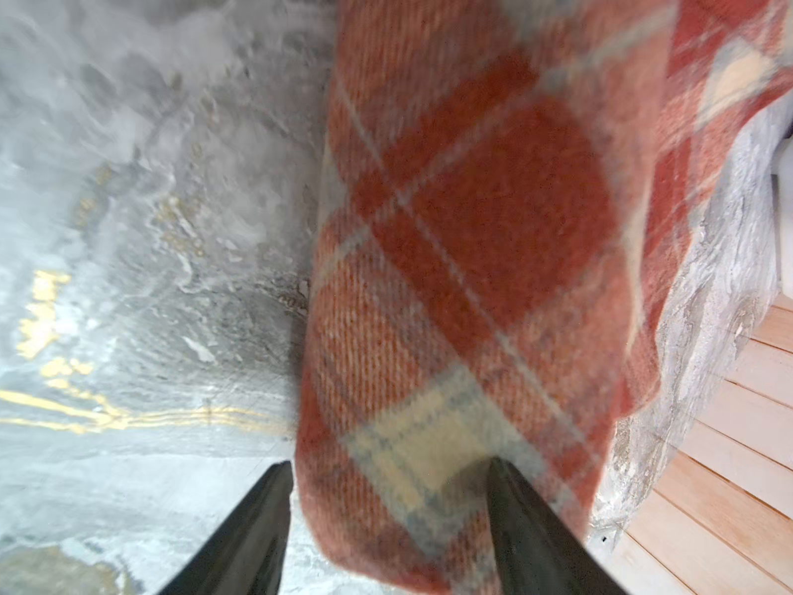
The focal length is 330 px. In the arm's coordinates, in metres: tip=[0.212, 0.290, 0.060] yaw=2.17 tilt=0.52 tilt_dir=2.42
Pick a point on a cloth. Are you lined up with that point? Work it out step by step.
Cloth: pixel (427, 366)
Spot straight below the gripper: (400, 485)
Error right in the picture ≈ 0.009 m
Error up in the picture ≈ 0.034 m
Picture right, in the arm's axes = (cos(yaw), sin(yaw)) = (cos(2.17), sin(2.17)) = (-0.564, 0.826)
Picture up, in the arm's axes = (-sin(yaw), cos(yaw)) = (-0.826, -0.564)
Move = error right × picture right + error up × picture up = 0.009 × (-0.564, 0.826) + 0.034 × (-0.826, -0.564) = (-0.033, -0.012) m
New position = tip + move = (0.212, 0.290) + (-0.033, -0.012) = (0.179, 0.278) m
Distance to move = √((-0.033)² + (-0.012)²) = 0.035 m
Lined up (within 0.02 m)? 0.035 ≥ 0.02, so no
